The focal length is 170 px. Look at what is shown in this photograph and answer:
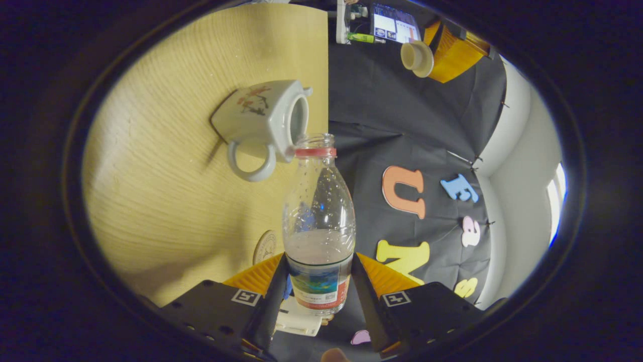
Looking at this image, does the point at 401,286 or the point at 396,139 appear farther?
the point at 396,139

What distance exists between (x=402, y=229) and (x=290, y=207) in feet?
2.60

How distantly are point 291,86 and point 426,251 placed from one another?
3.097ft

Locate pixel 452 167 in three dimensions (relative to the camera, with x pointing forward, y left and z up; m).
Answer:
(1.043, -1.121, 0.173)

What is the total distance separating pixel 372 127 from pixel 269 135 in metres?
1.12

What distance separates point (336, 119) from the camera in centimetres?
105.6

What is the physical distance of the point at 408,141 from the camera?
107.4 cm

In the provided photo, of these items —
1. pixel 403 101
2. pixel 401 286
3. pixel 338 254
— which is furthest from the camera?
pixel 403 101

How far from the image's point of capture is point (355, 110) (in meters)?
0.94

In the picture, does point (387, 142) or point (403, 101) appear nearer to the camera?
point (403, 101)

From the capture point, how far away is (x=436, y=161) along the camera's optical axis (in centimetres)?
103.2

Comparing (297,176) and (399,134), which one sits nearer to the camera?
(297,176)

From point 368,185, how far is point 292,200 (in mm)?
789

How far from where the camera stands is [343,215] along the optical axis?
106 millimetres

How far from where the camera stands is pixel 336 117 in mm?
1035

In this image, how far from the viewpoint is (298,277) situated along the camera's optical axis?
0.353 ft

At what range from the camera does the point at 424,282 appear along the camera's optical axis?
21.87 inches

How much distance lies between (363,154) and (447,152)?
84.6 cm

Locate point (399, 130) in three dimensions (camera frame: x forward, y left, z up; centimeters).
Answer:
(103.4, -56.9, 45.3)

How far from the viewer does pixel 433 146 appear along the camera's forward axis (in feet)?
3.54

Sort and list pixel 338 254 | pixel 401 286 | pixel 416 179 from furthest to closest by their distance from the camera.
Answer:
pixel 416 179
pixel 338 254
pixel 401 286

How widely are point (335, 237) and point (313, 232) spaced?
0.051 ft

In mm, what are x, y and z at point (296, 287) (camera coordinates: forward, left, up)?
(113, 23, -102)
